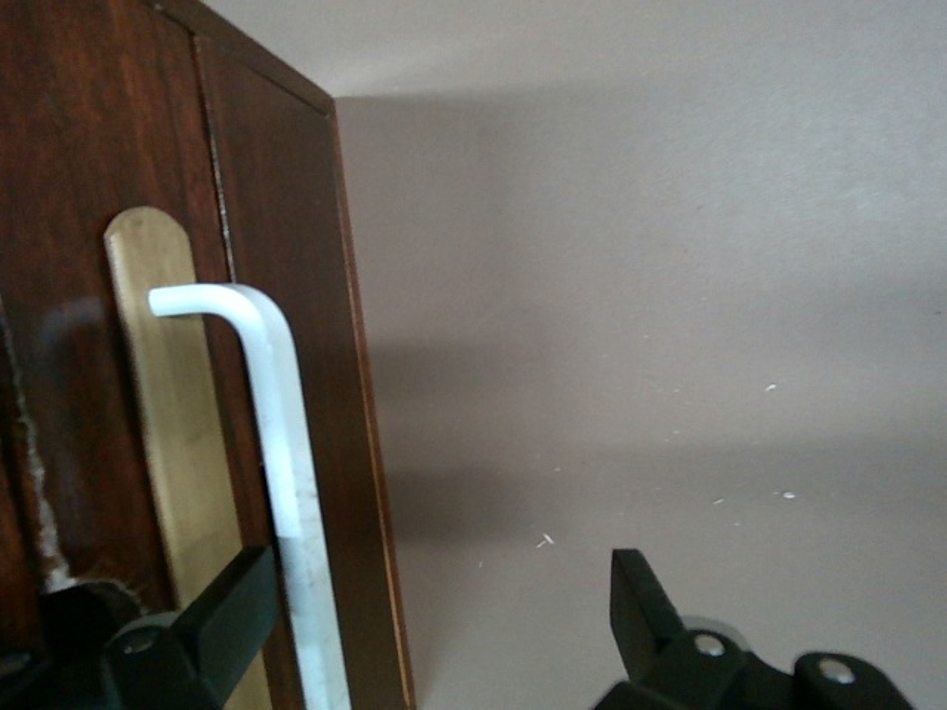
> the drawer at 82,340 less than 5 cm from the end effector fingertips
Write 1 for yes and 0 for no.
0
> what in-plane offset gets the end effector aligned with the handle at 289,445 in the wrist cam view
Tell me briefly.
Move the gripper 3.8 cm left and 4.2 cm up.
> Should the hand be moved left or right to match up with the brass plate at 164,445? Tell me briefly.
left
